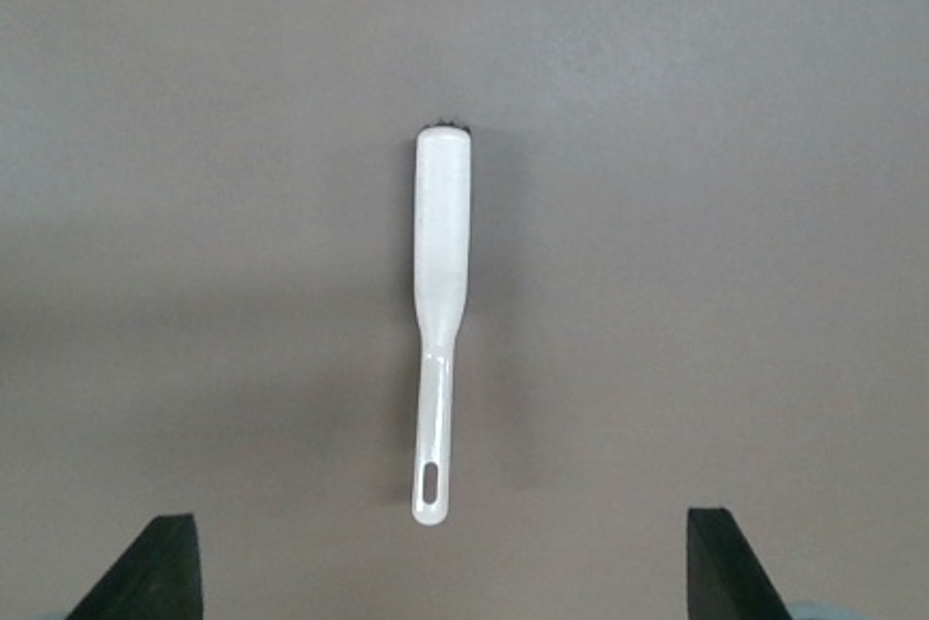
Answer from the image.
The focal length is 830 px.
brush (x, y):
(438, 306)
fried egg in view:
No
